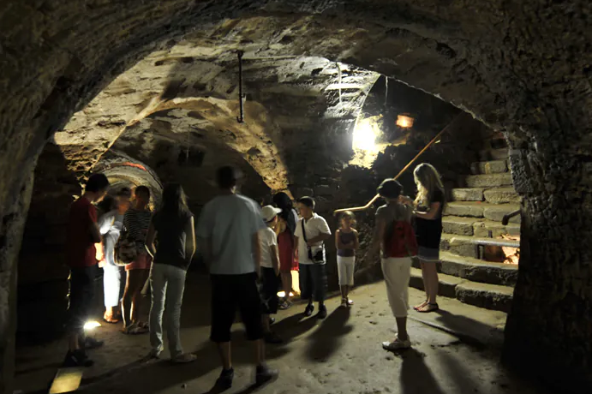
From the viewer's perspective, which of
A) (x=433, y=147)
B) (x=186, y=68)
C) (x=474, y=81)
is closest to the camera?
(x=474, y=81)

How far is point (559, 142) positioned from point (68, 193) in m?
4.85

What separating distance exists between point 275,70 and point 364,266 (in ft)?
10.7

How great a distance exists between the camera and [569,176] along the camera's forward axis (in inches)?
108

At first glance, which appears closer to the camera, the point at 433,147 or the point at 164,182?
the point at 433,147

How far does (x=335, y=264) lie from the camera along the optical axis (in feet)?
21.6

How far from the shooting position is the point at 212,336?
2.98 m

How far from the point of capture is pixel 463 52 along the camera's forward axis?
314cm

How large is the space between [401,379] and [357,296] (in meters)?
2.61

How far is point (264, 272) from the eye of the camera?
4039 millimetres

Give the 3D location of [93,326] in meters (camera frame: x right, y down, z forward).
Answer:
(-2.28, 1.46, 4.50)

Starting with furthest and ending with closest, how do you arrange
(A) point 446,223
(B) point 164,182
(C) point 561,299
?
(B) point 164,182
(A) point 446,223
(C) point 561,299

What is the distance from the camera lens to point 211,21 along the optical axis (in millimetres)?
2514

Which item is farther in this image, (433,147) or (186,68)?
(433,147)

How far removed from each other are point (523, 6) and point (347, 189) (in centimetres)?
441

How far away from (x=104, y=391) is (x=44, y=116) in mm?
2050

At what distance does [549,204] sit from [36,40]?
317 cm

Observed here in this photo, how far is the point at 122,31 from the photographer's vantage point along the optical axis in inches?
80.3

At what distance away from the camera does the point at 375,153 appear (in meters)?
7.26

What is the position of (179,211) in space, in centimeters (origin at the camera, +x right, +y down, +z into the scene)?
(-99, 12, 340)

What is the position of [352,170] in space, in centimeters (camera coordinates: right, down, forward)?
(91, -45, 678)

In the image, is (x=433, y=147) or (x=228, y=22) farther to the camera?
(x=433, y=147)

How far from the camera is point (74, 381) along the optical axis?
3098 mm
